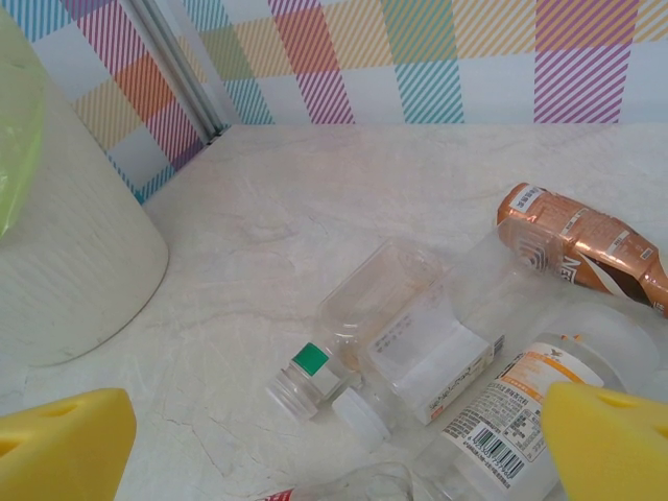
The remaining forward travel before the fingers are even with the green-capped bottle at (360, 294) is 0.245 m.
The gap from the gripper tips to the orange-label bottle at (511, 411) is around 0.171 m.
To bring the tool in line with the green-capped bottle at (360, 294), nudge it right.
